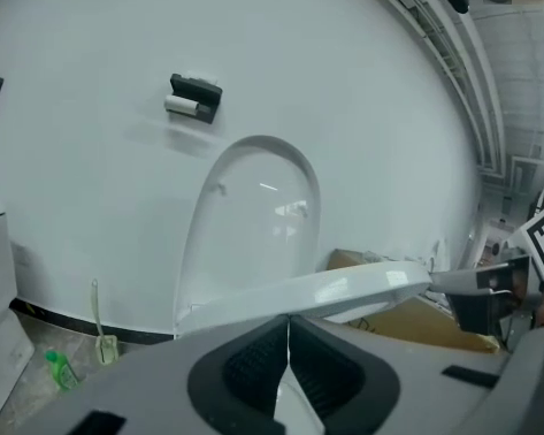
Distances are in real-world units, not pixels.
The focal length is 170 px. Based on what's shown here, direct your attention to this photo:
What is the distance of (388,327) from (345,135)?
2.810 feet

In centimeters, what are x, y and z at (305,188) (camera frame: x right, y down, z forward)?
(10.3, -9.3, 53.5)

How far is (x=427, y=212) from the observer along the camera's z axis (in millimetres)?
1212

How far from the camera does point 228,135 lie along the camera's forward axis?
60.5 cm

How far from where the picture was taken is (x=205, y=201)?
411 mm

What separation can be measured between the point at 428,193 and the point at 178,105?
5.776 feet

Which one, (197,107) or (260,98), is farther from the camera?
(260,98)

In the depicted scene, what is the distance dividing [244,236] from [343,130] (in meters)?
0.689

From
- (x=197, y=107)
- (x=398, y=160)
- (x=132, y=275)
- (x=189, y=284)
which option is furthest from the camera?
(x=398, y=160)

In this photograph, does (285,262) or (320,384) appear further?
(285,262)

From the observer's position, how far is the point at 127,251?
0.555 m

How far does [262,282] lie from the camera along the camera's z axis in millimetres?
491

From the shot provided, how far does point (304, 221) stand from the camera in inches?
21.20

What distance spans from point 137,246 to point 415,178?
1684 mm

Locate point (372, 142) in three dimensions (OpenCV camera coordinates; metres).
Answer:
(0.534, -0.420, 0.827)

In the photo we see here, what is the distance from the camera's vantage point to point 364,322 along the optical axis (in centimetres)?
58.7

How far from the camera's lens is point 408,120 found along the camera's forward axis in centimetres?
90.6
